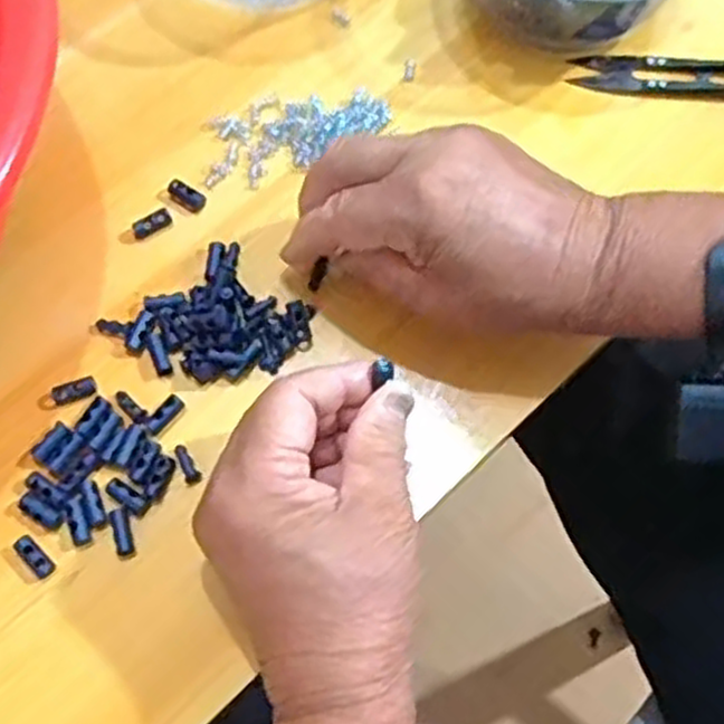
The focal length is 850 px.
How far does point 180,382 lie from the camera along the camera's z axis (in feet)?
1.212

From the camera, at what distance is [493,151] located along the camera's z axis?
0.327m

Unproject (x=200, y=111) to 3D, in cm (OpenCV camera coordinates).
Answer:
(-8.0, -12.4, 42.0)

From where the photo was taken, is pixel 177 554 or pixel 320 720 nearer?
pixel 320 720

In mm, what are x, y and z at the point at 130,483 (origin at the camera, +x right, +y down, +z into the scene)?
(-96, 50, 347)

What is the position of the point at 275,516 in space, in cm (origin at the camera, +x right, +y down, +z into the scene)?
(-2.8, 5.1, 27.8)

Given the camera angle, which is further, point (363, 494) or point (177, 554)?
point (177, 554)

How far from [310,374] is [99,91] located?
8.20 inches

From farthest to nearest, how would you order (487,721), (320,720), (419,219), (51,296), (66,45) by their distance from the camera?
(487,721) > (66,45) > (51,296) > (419,219) > (320,720)

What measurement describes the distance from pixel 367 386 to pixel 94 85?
22.2cm

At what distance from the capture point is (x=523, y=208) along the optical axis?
12.63 inches

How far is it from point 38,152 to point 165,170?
0.211 ft

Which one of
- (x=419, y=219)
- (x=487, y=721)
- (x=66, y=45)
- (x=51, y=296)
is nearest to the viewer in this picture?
(x=419, y=219)

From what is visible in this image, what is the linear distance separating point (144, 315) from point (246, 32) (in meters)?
0.164

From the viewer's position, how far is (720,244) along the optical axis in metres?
0.303

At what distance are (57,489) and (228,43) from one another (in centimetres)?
24.0

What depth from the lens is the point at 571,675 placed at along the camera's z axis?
2.649ft

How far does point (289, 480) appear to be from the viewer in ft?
0.940

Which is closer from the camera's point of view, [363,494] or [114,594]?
[363,494]

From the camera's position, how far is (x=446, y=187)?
31.4 centimetres

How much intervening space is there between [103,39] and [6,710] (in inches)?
12.51

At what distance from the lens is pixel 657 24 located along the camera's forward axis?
0.437m

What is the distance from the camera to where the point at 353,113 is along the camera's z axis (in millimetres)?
414
